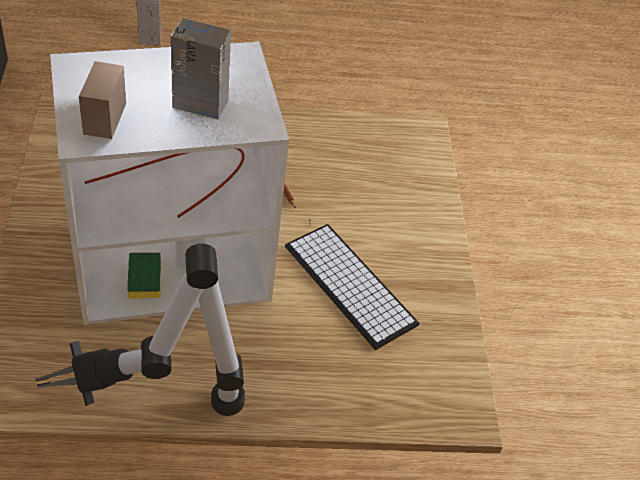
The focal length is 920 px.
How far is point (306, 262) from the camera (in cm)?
220.7
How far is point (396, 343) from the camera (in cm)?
209.7
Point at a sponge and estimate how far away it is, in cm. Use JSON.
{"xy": [144, 275], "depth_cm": 209.5}
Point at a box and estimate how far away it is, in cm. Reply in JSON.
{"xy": [102, 99], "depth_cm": 163.9}
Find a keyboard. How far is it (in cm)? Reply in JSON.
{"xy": [352, 286], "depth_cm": 217.1}
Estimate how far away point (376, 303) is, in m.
2.145
